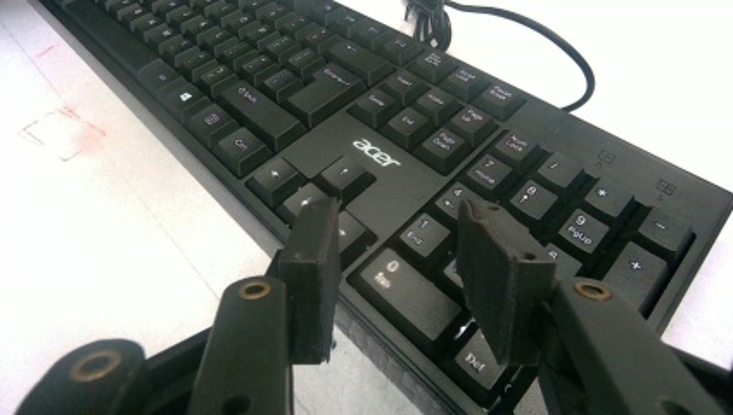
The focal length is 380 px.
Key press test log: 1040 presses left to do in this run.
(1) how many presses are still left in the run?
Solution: There are 1040 presses left in this run.
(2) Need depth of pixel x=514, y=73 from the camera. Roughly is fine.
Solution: Approximately 213 mm
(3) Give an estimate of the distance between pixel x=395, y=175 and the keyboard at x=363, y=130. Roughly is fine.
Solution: Approximately 29 mm
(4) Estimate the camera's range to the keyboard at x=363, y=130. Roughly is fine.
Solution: Approximately 164 mm
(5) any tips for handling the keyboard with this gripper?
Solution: Approach slowly and keep the contact force light so the jaws don't snag or pry off the keycaps.
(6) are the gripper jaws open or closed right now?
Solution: The gripper is open, with a clear gap between the two jaws.
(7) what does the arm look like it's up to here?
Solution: It seems to be positioned over a keyboard, perhaps to press a key or grasp it, though the exact task isn't clear.
